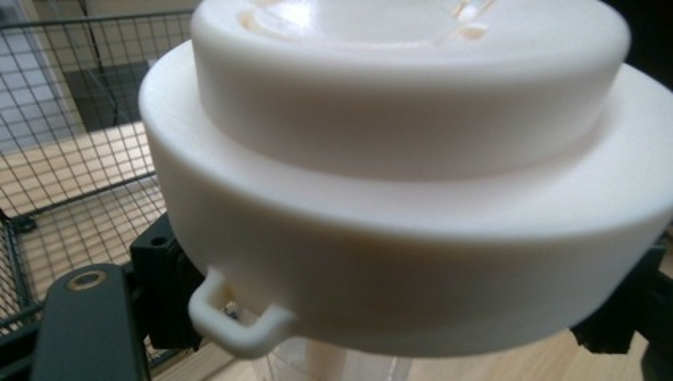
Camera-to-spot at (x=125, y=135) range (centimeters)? That's 43.0 cm.
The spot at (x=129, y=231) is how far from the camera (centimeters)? 31.4 cm.
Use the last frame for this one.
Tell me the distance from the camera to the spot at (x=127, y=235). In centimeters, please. Its depth is about 31.0 cm.
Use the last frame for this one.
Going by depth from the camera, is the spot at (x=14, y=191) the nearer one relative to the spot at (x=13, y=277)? Nope
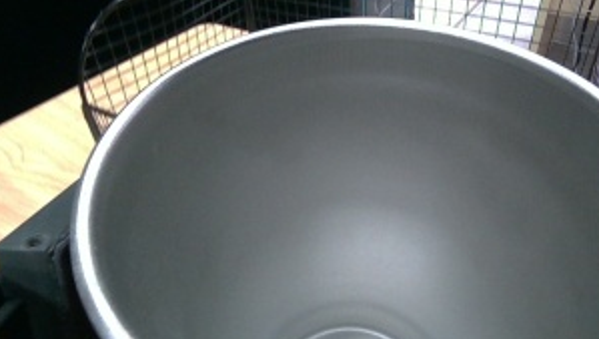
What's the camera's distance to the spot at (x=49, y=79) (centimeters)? 118.7 cm from the camera.
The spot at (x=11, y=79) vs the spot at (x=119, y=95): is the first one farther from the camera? Yep
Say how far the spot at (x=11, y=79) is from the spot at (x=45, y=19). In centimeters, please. Approximately 17.6 cm.
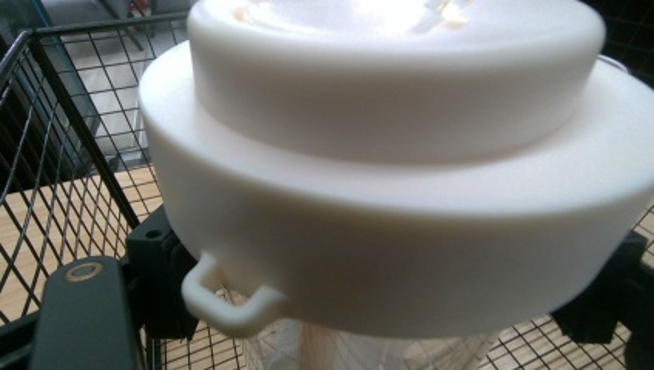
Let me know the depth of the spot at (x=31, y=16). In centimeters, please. About 121.4 cm.
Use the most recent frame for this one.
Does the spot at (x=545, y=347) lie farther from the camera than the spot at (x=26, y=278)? Nope
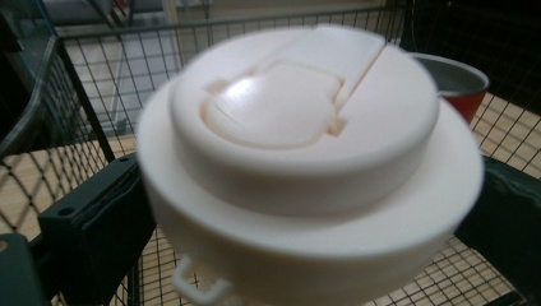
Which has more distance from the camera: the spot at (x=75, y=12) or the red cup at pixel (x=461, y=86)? The spot at (x=75, y=12) is farther.
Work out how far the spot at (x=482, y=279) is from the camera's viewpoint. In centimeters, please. Estimated at 22.1 cm.
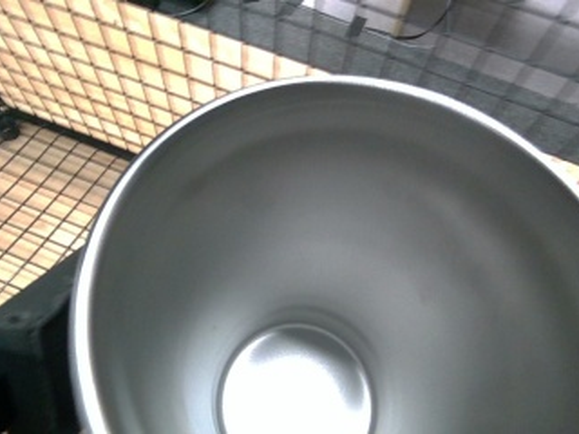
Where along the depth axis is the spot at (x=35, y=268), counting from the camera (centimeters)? Estimated at 20.0 cm.
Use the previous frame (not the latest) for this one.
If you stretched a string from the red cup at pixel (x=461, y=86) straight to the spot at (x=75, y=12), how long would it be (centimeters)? It's about 307.3 cm.
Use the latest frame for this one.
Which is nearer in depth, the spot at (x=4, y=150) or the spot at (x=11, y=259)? That would be the spot at (x=11, y=259).
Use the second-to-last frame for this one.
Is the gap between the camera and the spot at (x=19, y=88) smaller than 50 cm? Nope
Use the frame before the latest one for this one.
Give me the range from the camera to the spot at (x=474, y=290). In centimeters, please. It's roughly 21.4 cm from the lens.
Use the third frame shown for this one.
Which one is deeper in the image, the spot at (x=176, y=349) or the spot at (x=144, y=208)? The spot at (x=144, y=208) is further.
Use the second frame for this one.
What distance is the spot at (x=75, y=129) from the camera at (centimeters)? Estimated at 49.3 cm.
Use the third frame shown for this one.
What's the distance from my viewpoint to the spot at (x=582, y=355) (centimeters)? Its depth is about 19.3 cm.
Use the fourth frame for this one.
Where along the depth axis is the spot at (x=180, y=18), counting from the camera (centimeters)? Around 129.2 cm.
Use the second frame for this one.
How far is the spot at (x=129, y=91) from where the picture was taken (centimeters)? Estimated at 55.1 cm.
